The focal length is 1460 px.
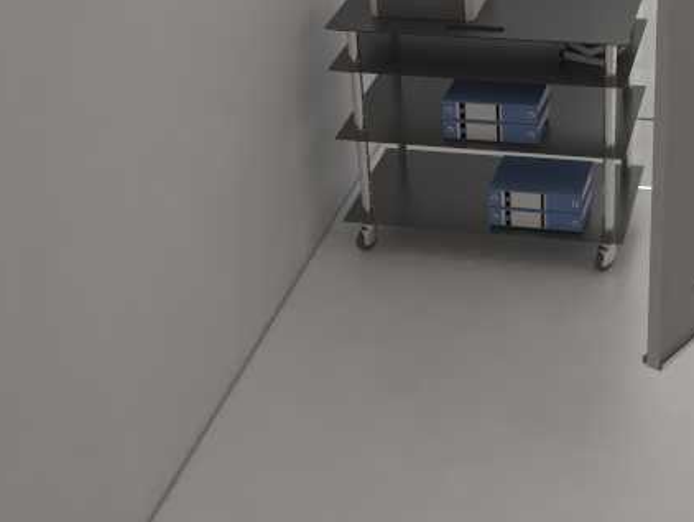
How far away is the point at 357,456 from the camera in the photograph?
421cm

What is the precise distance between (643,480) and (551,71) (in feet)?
4.59

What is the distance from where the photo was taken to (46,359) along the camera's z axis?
3.44 m

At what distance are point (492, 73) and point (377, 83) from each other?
2.33 ft

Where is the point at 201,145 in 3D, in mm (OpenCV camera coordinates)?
(-410, -327, 4186)

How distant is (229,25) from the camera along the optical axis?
4307 mm

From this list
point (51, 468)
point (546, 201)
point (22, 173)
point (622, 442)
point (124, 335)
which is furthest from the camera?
point (546, 201)

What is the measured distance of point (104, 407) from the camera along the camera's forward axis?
147 inches

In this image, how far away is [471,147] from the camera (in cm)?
482

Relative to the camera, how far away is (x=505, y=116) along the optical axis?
4.77 meters

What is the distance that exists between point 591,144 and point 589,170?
0.23m

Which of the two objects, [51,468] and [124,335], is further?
[124,335]

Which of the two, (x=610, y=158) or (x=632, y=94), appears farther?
(x=632, y=94)

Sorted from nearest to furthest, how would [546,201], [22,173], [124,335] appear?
[22,173], [124,335], [546,201]

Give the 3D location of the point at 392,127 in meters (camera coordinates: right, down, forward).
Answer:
(0.16, -0.46, 4.99)

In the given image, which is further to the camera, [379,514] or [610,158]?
[610,158]

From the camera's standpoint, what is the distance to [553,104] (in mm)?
5045

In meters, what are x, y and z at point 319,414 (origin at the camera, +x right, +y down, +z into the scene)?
(-0.08, 0.46, 4.40)

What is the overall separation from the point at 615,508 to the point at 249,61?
173 cm

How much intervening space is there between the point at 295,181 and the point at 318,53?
473mm

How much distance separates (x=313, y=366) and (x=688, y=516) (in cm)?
132

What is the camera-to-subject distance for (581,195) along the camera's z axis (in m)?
4.83

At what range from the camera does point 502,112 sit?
15.6 ft
